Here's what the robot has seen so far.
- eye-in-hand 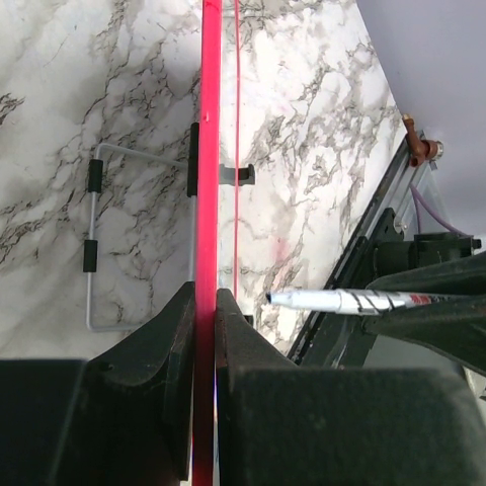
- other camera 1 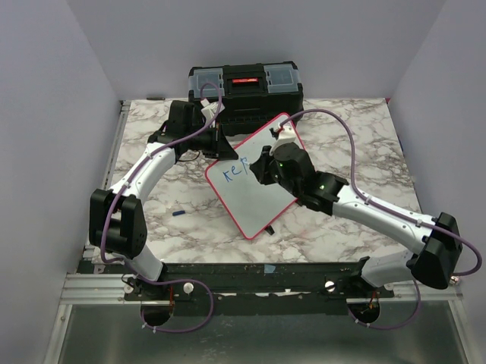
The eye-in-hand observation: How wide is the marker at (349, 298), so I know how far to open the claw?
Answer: Approximately 11mm.
